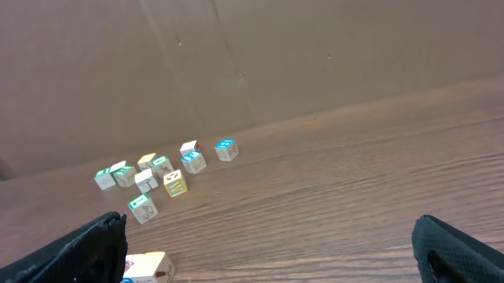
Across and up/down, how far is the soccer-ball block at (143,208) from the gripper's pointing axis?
Left: 20.9 cm, then down: 22.7 cm
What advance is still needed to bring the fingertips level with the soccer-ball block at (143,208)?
Around 26.9 cm
